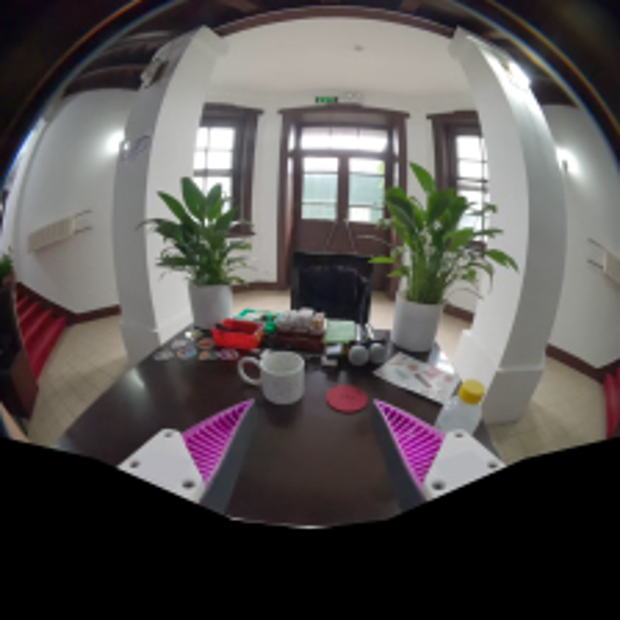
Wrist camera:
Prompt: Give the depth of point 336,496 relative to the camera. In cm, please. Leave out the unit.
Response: 27.2

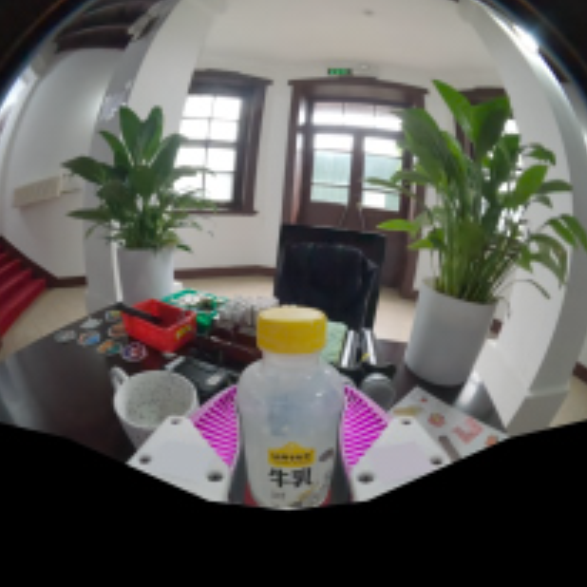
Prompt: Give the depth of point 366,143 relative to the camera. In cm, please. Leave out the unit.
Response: 286.3

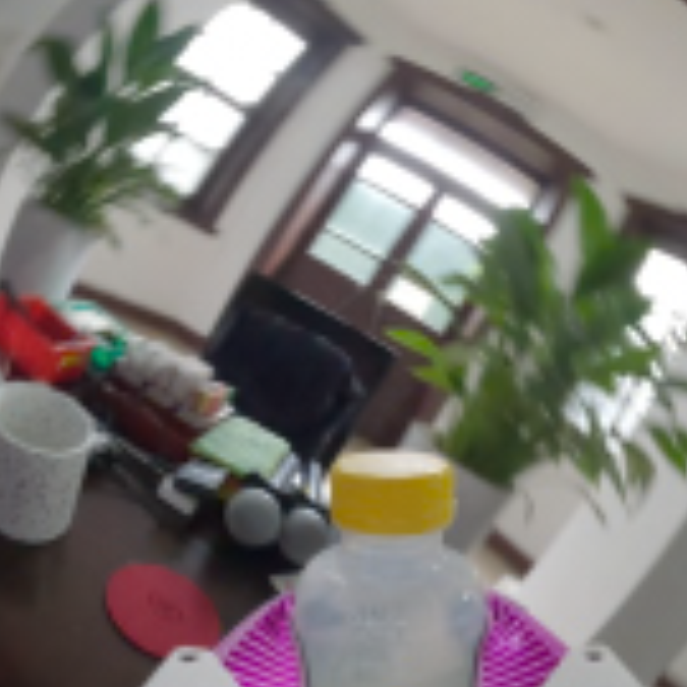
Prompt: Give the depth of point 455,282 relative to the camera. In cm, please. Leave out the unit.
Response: 72.7

